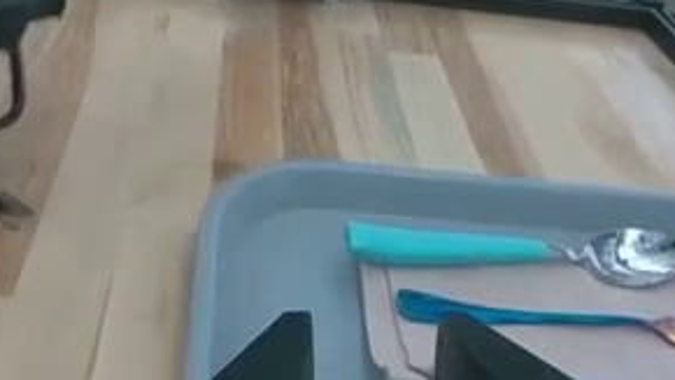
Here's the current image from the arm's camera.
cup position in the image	not visible
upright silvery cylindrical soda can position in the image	not in this picture
